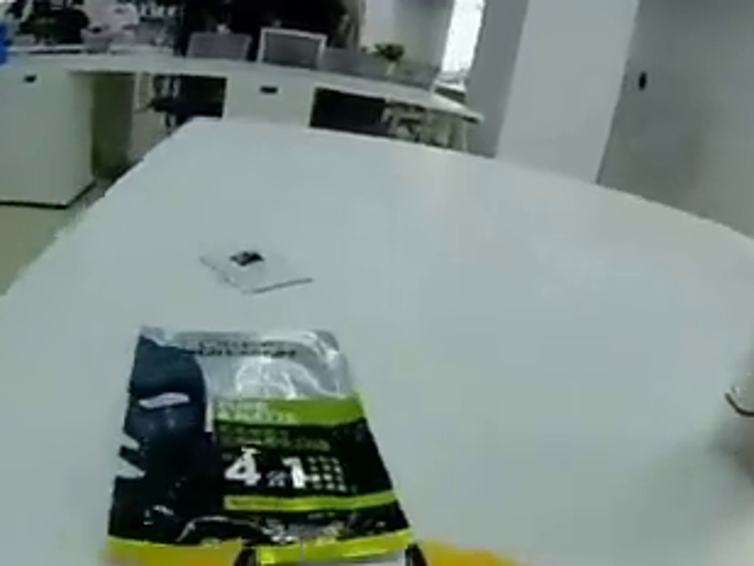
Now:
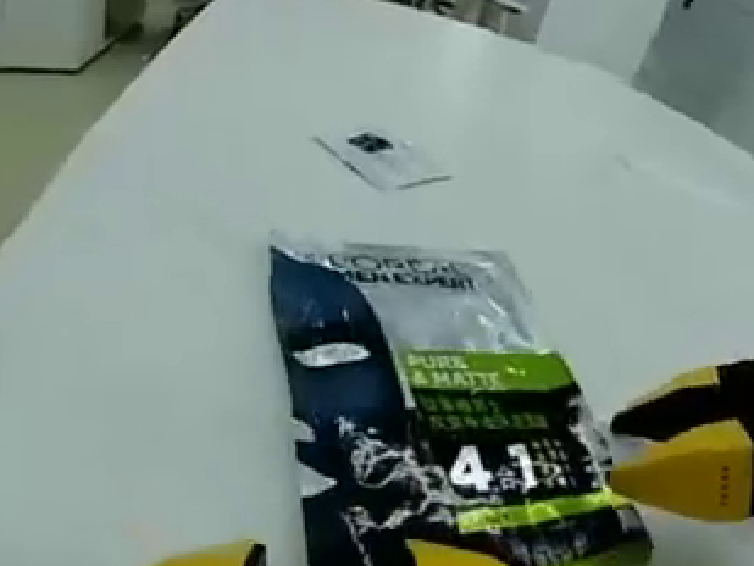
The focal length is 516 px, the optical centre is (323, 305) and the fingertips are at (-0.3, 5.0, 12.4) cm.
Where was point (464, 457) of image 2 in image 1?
[241, 462]
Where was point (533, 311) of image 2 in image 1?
[345, 371]
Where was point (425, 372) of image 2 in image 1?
[230, 411]
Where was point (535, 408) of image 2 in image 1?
[320, 436]
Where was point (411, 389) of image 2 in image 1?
[213, 420]
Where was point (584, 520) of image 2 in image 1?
[344, 513]
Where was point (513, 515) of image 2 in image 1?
[276, 504]
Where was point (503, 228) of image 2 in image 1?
[350, 315]
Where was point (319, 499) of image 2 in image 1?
[128, 485]
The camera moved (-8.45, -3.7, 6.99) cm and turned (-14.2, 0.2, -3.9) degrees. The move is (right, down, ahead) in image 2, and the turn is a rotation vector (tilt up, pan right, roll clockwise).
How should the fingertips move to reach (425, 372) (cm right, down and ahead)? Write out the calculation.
Match in image 1: (230, 411)
Lens distortion: small
Corrected for the turn = (230, 411) rotated by (14.2, -0.2, 3.9) degrees = (227, 275)
Parallax in x = 227 - 425 = -198 px
Pixels from centre = 227 - 323 = -96 px
Depth = (focal length × move right - pixels from centre × move ahead) / parallax = (516 × (-8.45) - (-96) × 6.99) / (-198) = (-4360.2 - (-671.04)) / (-198) = -3689.16 / (-198) = 18.6 cm
Right of the camera = (x - centre x) × depth / focal length = (425 - 323) × 18.6 / 516 = 3.7 cm
Down from the camera = (y - centre y) × depth / focal length = (372 - 305) × 18.6 / 516 = 2.4 cm
Offset = (right, down, depth) - fingertips = (3.7, 2.4, 18.6) - (-0.3, 5.0, 12.4) = (4.0, -2.6, 6.2) cm
Between the fingers? no
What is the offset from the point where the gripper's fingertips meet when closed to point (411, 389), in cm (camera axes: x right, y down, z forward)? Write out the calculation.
Match in image 1: (213, 420)
Lens distortion: small
Corrected for the turn = (213, 420) rotated by (14.2, -0.2, 3.9) degrees = (210, 283)
Parallax in x = 210 - 411 = -201 px
Pixels from centre = 210 - 323 = -113 px
Depth = (focal length × move right - pixels from centre × move ahead) / parallax = (516 × (-8.45) - (-113) × 6.99) / (-201) = (-4360.2 - (-789.87)) / (-201) = -3570.33 / (-201) = 17.8 cm
Right of the camera = (x - centre x) × depth / focal length = (411 - 323) × 17.8 / 516 = 3.0 cm
Down from the camera = (y - centre y) × depth / focal length = (389 - 305) × 17.8 / 516 = 2.9 cm
Offset = (right, down, depth) - fingertips = (3.0, 2.9, 17.8) - (-0.3, 5.0, 12.4) = (3.3, -2.1, 5.4) cm
Between the fingers? no
